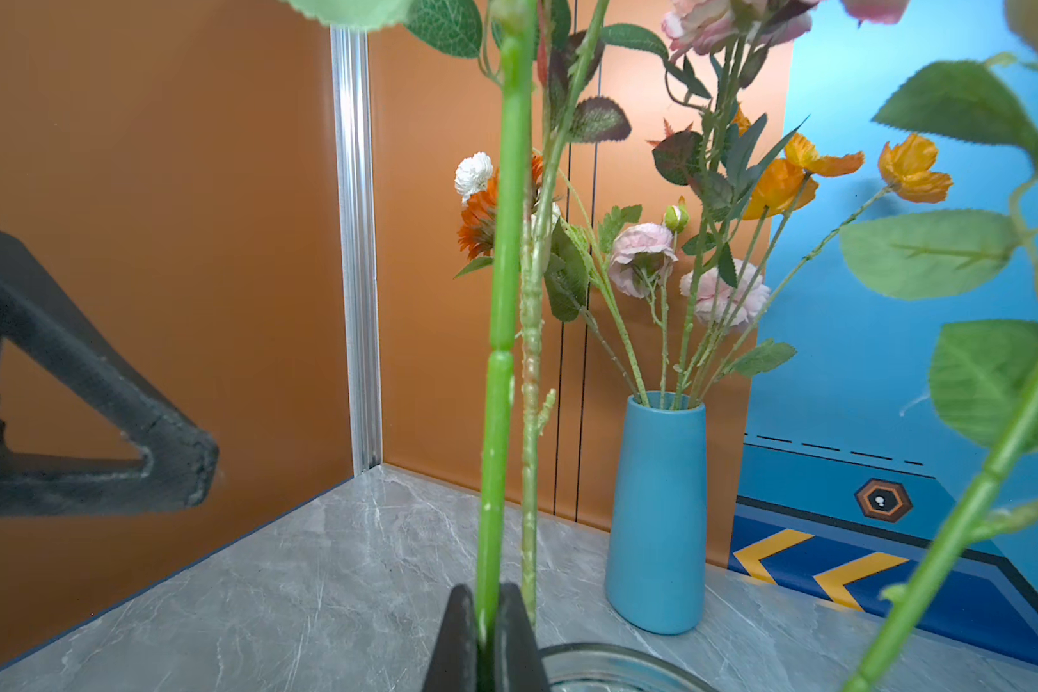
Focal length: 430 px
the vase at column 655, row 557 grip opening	3 inches
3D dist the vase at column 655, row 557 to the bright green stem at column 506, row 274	17 inches
